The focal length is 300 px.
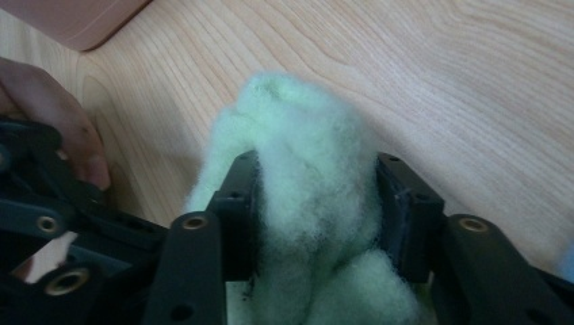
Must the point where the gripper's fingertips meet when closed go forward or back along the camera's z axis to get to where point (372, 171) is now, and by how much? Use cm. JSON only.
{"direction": "back", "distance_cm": 2.4}

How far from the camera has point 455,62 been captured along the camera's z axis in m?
0.116

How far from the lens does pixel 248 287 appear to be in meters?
0.079

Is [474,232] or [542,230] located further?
[542,230]

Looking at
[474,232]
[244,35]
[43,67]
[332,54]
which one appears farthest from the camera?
[43,67]

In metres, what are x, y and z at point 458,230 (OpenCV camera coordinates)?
(0.038, 0.015, 0.065)

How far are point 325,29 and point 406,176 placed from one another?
3.86 inches

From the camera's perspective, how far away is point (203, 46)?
0.175 metres

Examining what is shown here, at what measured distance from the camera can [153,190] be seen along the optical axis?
15.1cm

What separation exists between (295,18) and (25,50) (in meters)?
0.259

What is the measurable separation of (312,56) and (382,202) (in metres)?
0.088

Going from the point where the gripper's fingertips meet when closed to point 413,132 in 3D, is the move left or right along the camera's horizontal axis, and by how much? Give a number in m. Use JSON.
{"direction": "right", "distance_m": 0.040}

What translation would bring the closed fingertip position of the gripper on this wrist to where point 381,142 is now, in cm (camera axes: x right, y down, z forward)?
(2.9, -1.4, 0.4)

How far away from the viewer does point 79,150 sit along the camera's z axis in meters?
0.136

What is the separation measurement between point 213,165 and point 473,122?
95 millimetres

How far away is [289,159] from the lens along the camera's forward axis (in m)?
0.084

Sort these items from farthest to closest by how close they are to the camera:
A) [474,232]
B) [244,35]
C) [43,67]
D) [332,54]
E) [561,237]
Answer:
1. [43,67]
2. [244,35]
3. [332,54]
4. [561,237]
5. [474,232]

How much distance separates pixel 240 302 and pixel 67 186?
0.056m

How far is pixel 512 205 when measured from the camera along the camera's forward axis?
9.4cm

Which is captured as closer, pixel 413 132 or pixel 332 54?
pixel 413 132

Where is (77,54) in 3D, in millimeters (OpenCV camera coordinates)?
(-162, -83, 226)

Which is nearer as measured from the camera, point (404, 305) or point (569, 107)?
point (404, 305)

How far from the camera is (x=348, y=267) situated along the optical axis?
79 mm

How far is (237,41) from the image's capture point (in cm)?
16.6

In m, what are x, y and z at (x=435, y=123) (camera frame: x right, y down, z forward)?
(0.056, -0.015, 0.111)

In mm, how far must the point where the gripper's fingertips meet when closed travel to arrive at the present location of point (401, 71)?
61

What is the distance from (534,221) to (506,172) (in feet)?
0.055
